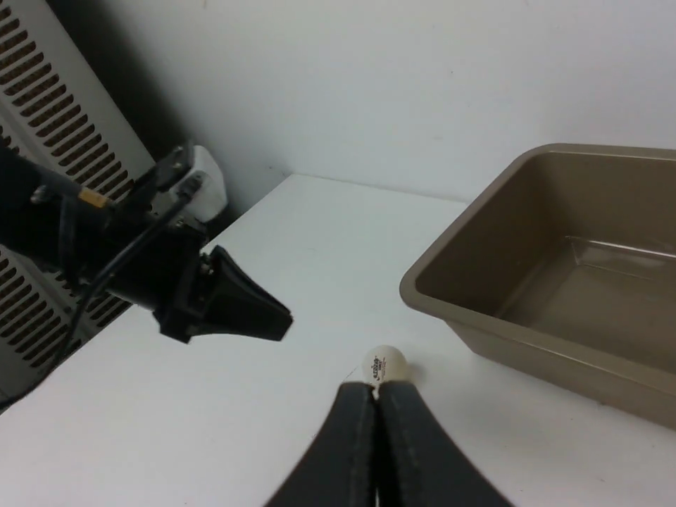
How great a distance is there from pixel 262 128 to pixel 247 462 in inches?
21.48

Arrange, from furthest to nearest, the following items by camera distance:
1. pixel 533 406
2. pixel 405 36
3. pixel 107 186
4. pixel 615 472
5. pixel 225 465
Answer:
pixel 107 186, pixel 405 36, pixel 225 465, pixel 533 406, pixel 615 472

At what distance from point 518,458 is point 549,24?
342mm

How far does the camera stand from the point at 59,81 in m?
1.045

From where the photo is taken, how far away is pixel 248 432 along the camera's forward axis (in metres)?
0.596

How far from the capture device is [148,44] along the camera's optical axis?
102.4cm

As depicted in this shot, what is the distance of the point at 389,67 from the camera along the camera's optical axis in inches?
26.79

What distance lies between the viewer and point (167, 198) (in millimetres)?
407

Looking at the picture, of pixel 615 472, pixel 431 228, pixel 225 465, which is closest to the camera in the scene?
pixel 615 472

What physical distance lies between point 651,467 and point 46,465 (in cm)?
58.1

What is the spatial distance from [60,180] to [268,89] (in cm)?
53.0

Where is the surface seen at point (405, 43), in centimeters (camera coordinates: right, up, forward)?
(6.7, 21.0, 64.2)

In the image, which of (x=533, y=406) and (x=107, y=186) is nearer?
(x=533, y=406)

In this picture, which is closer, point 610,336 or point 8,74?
point 610,336

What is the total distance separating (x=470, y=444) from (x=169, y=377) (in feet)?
1.195

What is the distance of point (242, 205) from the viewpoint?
1222mm

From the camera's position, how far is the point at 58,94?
104.6 cm

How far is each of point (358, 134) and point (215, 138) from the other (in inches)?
14.85

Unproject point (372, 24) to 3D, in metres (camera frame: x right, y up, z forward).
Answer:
(0.035, 0.233, 0.654)

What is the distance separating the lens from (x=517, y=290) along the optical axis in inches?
23.38

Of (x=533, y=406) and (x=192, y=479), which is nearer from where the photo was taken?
(x=533, y=406)

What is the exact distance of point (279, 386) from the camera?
628 millimetres

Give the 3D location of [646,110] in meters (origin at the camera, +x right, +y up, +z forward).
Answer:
(0.248, 0.115, 0.512)
